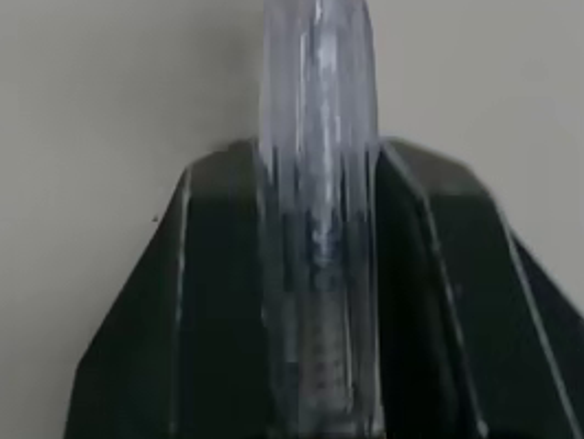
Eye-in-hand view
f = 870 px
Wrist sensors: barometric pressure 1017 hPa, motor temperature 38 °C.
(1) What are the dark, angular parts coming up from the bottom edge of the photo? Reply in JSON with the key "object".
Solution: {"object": "gripper fingers"}
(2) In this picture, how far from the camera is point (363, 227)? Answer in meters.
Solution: Roughly 0.089 m
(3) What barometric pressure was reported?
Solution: 1017 hPa
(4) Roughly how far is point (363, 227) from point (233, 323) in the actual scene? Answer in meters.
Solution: Roughly 0.029 m
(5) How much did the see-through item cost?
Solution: Can't tell from the photo.
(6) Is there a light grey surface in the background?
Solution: Yes, the background is a plain light grey surface.
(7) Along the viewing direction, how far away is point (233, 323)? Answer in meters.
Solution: Roughly 0.064 m
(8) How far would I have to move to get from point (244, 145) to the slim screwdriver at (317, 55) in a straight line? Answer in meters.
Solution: Roughly 0.013 m
